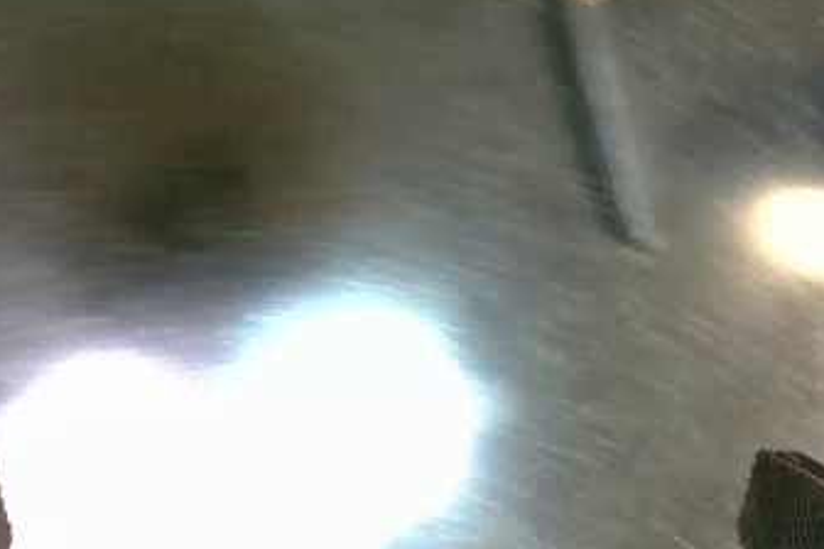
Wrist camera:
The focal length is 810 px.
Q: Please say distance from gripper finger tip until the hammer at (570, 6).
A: About 179 mm.
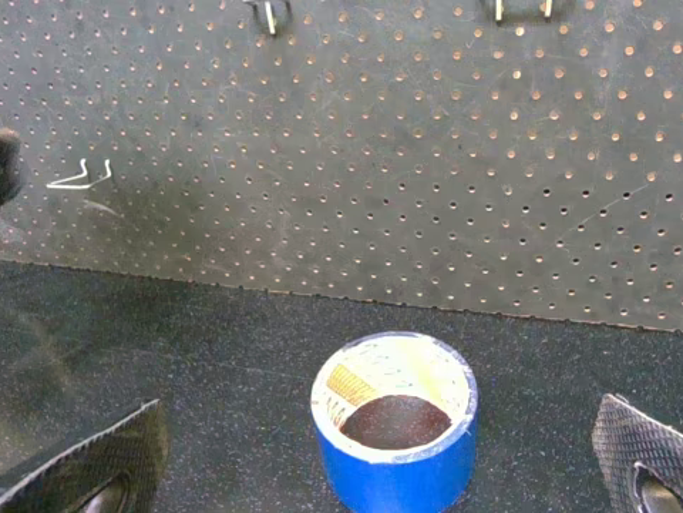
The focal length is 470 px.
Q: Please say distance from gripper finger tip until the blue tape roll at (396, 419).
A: About 206 mm.
